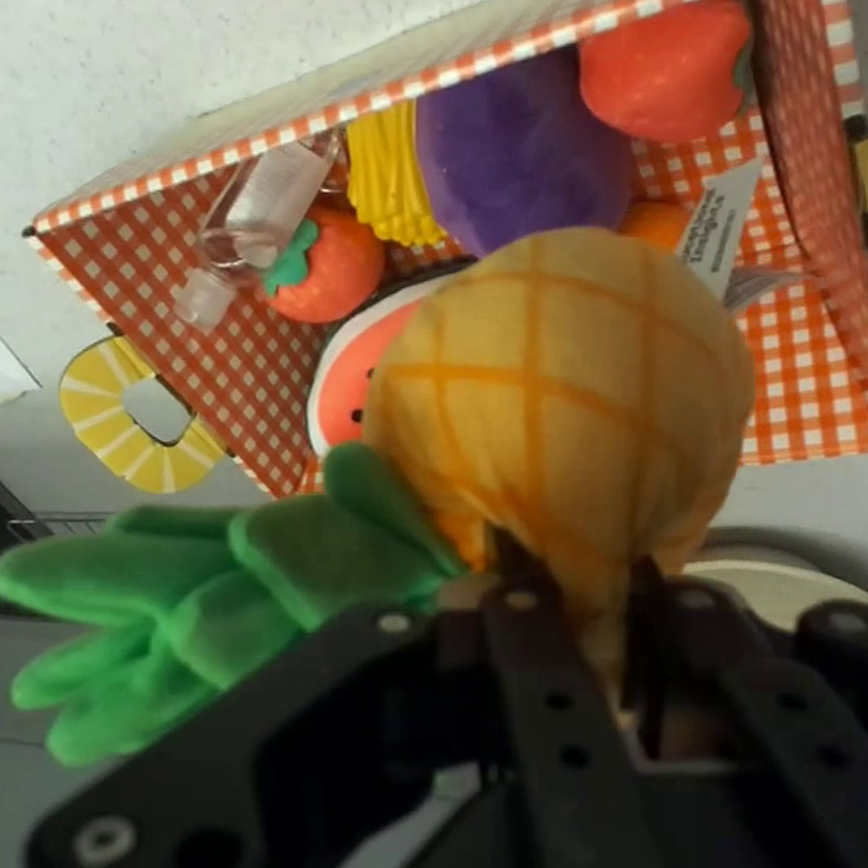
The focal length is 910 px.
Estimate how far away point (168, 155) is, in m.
0.315
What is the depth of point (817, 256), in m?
0.326
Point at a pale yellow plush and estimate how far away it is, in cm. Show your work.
Location: (558, 409)
Edge pixels: (432, 296), (707, 522)
Size in the image = √((707 - 432)² + (522 - 296)²) = 356 px
Physical size ≈ 6.2 cm
Distance from the camera = focal length · physical size / size in the image = 910 · 6.2 / 356 = 15.8 cm
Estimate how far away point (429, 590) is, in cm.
16.3
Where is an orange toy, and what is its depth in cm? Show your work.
Location: (322, 280)
Edge pixels: (294, 320), (360, 223)
Size in the image = √((360 - 294)² + (320 - 223)²) = 117 px
Physical size ≈ 5.0 cm
Distance from the camera = focal length · physical size / size in the image = 910 · 5.0 / 117 = 38.9 cm
